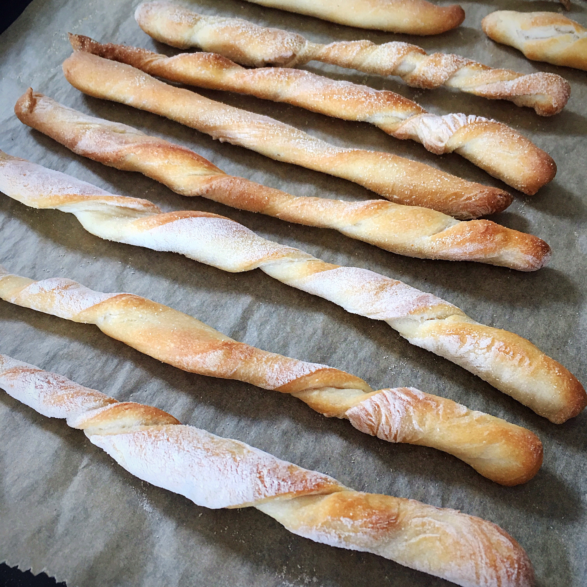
The distance from the camera to the twisted breadstick at pixel column 277, row 203 comes out to 36 cm.
Measured from the camera, pixel column 305, row 499 is 29 cm away.
Looking through the camera, pixel column 544, row 172 is about 36 cm away.
The direct distance between pixel column 360, row 243 and the twisted breadstick at pixel column 277, row 203 works out to 4 cm.
From where the picture was taken, pixel column 360, row 243 is about 36 cm away.
